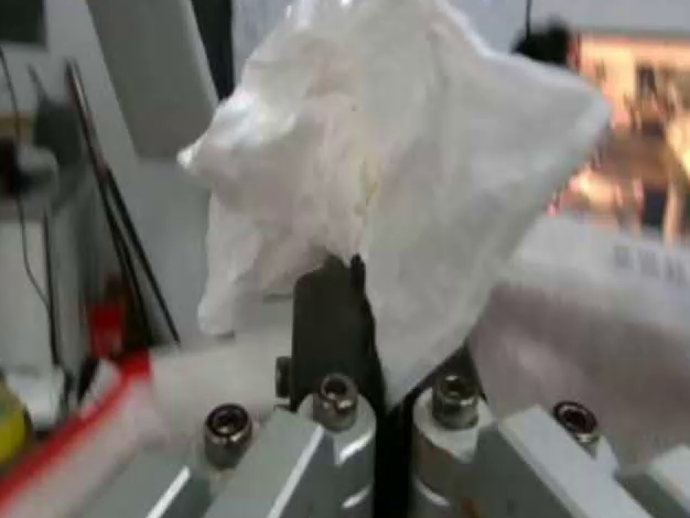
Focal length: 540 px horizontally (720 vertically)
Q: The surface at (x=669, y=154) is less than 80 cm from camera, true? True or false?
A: False.
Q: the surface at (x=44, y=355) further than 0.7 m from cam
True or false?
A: True.
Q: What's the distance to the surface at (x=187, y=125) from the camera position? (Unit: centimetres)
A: 155.6 cm.
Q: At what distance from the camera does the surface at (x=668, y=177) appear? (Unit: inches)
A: 44.2 in.
